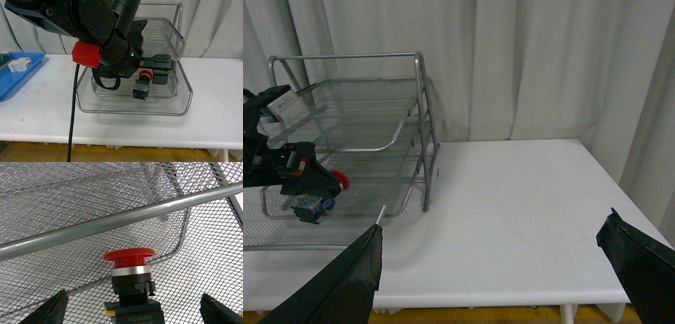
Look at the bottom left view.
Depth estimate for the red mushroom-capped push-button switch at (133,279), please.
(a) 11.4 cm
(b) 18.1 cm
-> a
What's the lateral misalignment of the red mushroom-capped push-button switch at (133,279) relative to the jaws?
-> Right 0.3 cm.
